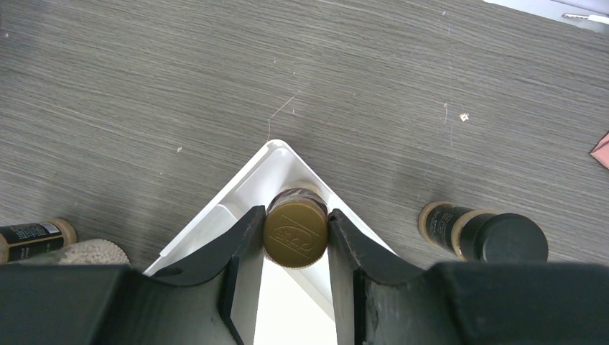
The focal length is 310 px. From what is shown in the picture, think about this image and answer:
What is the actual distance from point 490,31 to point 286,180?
22.8 centimetres

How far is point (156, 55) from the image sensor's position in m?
0.291

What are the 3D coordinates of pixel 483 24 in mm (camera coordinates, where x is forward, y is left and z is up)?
(279, -166, 138)

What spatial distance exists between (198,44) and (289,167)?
14.4 centimetres

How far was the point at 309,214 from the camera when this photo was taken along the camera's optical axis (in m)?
0.131

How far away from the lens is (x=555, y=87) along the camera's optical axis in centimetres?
27.5

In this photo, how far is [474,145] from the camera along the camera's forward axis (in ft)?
0.913

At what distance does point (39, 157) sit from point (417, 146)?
1.170 feet

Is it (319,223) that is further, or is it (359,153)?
(359,153)

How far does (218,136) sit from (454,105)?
8.56 inches

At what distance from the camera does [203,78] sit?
289 mm

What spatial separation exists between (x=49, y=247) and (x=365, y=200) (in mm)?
275

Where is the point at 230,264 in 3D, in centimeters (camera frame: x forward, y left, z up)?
(8.0, 1.8, -2.3)

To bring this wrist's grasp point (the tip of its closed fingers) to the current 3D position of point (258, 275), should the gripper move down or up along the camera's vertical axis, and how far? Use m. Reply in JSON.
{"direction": "down", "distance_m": 0.022}

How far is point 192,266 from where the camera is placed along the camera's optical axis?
77 mm

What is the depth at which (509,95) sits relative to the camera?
277 millimetres

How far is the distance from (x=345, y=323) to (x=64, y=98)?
33.5cm

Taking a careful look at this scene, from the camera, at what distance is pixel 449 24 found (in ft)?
0.919

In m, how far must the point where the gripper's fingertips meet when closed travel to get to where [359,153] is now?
0.150

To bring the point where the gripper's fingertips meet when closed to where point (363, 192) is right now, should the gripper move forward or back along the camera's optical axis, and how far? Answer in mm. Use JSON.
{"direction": "forward", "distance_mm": 133}

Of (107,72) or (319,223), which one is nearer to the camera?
(319,223)

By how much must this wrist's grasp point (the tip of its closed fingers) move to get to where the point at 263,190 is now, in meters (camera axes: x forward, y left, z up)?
(0.134, 0.030, 0.005)

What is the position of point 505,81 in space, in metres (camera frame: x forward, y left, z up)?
(0.278, -0.185, 0.085)

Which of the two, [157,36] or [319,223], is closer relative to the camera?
[319,223]

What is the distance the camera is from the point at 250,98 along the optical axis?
0.941 ft
